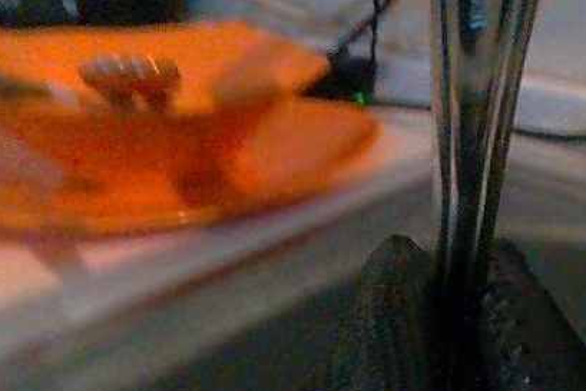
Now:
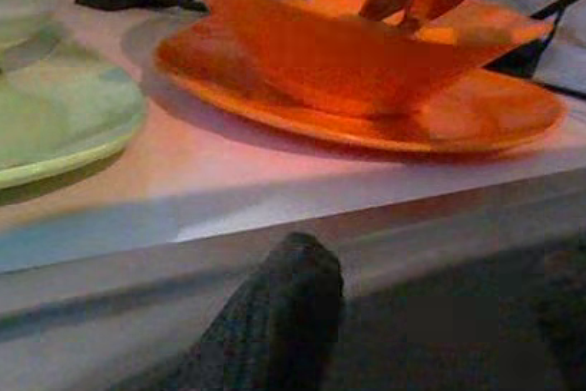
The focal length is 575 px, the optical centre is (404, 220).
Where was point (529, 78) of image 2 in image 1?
[368, 95]
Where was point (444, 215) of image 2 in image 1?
[238, 276]
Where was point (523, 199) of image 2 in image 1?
[328, 237]
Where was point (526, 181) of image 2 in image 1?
[336, 215]
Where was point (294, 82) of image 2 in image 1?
[85, 170]
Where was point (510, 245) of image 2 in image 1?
[306, 291]
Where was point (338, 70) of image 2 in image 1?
[119, 153]
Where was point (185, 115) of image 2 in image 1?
out of view
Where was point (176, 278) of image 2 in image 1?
out of view
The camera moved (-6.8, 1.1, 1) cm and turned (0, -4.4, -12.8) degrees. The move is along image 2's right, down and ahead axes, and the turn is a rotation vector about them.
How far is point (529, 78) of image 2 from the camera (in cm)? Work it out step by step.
In image 1: (368, 95)
Lens distortion: small
Corrected for the turn = (368, 95) rotated by (0, 4.4, 12.8) degrees = (440, 95)
Parallax in x = 440 − 529 = -89 px
Pixels from centre = 440 − 404 = 36 px
Depth = (focal length × move right − pixels from centre × move ahead) ÷ parallax = (575 × (-6.8) − 36 × 1) ÷ (-89) = (-3910 − 36) ÷ (-89) = -3946 ÷ (-89) = 44.3 cm
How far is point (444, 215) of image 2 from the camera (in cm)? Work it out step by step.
In image 1: (238, 276)
Lens distortion: small
Corrected for the turn = (238, 276) rotated by (0, 4.4, 12.8) degrees = (276, 242)
Parallax in x = 276 − 444 = -168 px
Pixels from centre = 276 − 404 = -128 px
Depth = (focal length × move right − pixels from centre × move ahead) ÷ parallax = (575 × (-6.8) − (-128) × 1) ÷ (-168) = (-3910 − (-128)) ÷ (-168) = -3782 ÷ (-168) = 22.5 cm
